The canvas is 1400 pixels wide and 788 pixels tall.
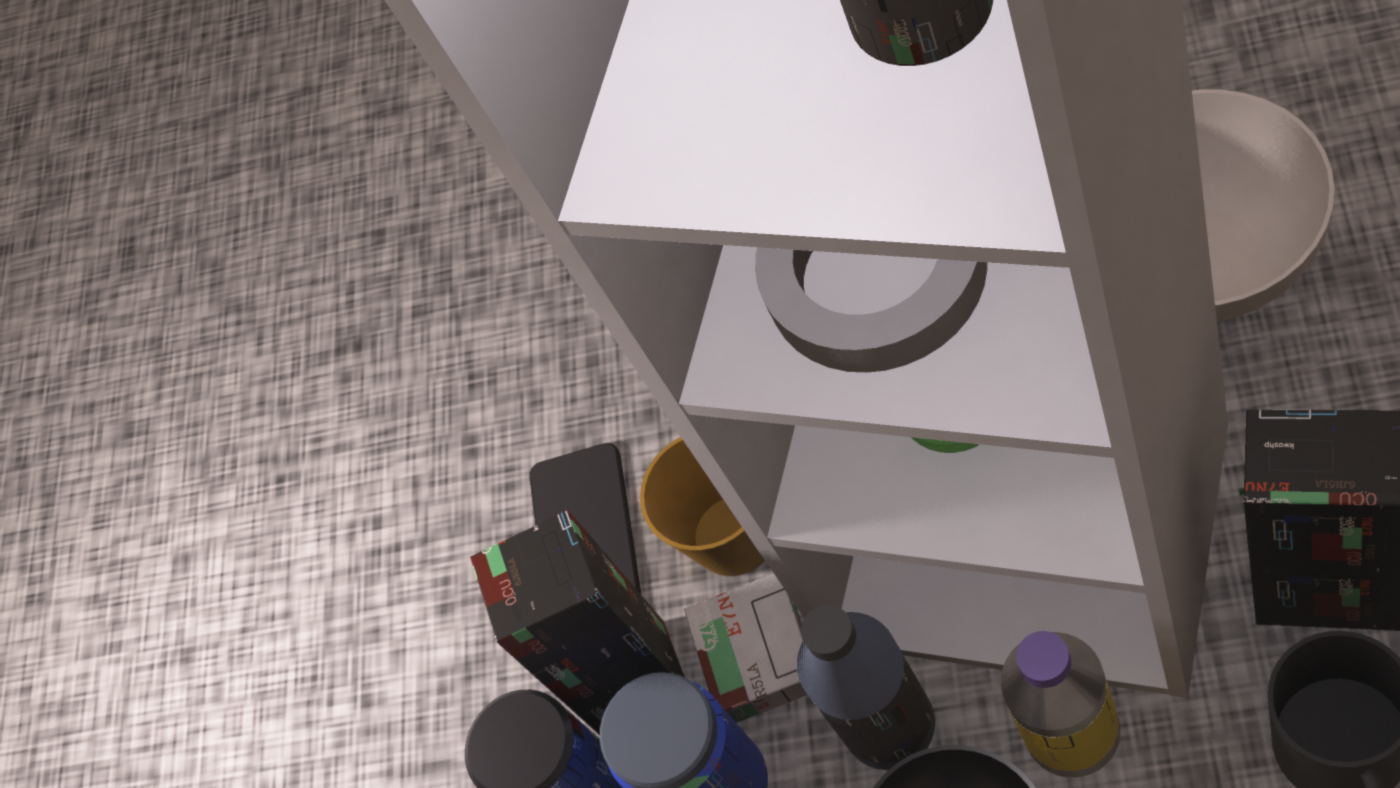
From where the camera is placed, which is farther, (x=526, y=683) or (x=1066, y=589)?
(x=526, y=683)

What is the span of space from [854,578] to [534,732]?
9.69 inches

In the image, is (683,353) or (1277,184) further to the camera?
(1277,184)

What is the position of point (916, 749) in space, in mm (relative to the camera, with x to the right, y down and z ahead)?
(140, 229, 1192)

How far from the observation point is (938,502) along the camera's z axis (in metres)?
1.08

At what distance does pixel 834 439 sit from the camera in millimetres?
1117

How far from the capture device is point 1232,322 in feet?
4.21

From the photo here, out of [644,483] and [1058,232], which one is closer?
[1058,232]

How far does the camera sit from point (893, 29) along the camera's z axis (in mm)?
759

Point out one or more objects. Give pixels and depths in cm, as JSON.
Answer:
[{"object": "box", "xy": [749, 647], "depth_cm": 124.6}]

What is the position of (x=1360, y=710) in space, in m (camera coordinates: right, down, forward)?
(0.405, 0.194, 1.133)

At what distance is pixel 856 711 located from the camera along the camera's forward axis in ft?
3.62

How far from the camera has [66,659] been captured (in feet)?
4.72

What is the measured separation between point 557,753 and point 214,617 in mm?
386

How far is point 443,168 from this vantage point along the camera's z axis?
1560 mm

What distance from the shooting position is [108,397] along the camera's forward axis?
155.1cm

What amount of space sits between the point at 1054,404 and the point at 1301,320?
453mm

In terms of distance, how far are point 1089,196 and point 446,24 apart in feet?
0.82
